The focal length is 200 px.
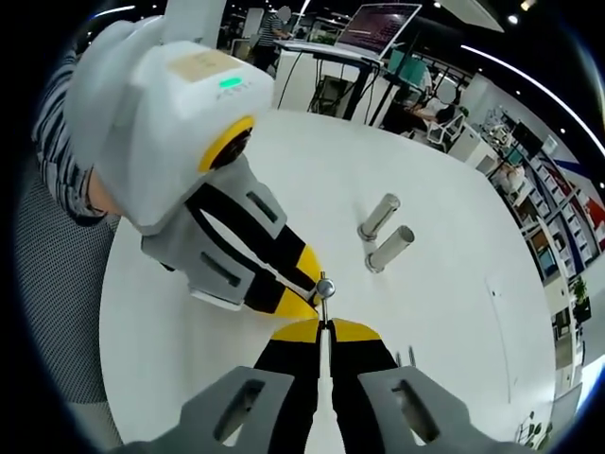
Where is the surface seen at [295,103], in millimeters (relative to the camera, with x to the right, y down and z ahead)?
(-188, -1250, 1673)

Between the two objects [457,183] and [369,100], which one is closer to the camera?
[457,183]

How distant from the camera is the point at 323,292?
12.2 centimetres

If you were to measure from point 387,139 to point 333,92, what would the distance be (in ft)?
6.998

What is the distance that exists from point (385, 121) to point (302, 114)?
194.3cm

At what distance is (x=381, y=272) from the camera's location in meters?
0.219

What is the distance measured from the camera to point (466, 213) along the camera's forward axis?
37.4cm

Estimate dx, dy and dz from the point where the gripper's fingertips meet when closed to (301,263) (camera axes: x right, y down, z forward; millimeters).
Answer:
(-13, -39, 12)

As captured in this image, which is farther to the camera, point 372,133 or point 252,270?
point 372,133

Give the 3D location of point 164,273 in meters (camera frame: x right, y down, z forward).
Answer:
(-0.147, 0.042, 0.151)

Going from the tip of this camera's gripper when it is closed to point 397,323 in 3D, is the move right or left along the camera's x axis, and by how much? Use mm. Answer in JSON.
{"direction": "right", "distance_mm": 86}

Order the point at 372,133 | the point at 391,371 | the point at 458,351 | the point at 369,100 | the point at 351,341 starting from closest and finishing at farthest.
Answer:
1. the point at 391,371
2. the point at 351,341
3. the point at 458,351
4. the point at 372,133
5. the point at 369,100

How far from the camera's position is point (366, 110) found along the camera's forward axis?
172.0 cm

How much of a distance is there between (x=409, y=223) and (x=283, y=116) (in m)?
0.332

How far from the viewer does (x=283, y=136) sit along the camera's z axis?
0.329 m

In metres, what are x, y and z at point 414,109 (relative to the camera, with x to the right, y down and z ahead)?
(1.115, -1.361, 1.729)

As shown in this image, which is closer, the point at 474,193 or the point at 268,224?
the point at 268,224

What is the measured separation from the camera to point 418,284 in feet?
0.733

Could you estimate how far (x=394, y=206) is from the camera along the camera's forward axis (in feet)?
0.633

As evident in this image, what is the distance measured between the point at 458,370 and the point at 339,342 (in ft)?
0.758

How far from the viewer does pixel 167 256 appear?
76mm

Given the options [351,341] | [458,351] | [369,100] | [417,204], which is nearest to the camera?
[351,341]

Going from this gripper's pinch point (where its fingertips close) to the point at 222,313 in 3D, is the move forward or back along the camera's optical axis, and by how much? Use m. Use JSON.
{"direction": "forward", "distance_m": 0.026}

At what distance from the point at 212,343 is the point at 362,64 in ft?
1.935

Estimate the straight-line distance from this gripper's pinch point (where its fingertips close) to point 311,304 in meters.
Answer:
0.018

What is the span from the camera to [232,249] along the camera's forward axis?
106mm

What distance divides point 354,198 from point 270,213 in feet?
0.580
